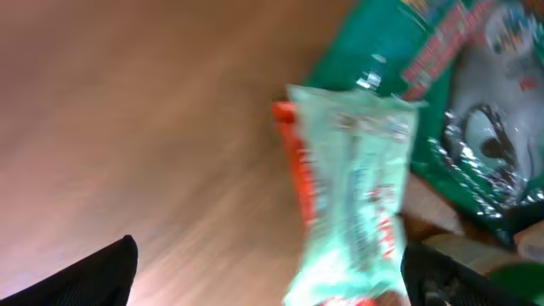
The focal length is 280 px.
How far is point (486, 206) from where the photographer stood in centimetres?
19.4

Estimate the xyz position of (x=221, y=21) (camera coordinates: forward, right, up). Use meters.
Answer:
(0.192, -0.034, 0.091)

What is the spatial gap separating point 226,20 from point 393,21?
118 mm

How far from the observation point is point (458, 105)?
0.633ft

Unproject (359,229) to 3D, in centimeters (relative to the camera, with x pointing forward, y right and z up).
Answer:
(17.5, 5.7, -5.0)

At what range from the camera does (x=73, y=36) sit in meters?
0.186

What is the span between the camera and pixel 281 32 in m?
0.193

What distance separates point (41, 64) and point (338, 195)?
8.47 inches

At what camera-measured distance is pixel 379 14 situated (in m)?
0.194

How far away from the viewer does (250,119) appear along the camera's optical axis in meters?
0.189

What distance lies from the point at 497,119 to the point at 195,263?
0.233 meters

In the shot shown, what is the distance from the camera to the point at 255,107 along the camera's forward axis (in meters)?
0.189

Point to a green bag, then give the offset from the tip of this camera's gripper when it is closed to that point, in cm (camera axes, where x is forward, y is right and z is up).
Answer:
(476, 110), offset (9.9, 14.7, 6.4)

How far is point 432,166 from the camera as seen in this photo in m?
0.192
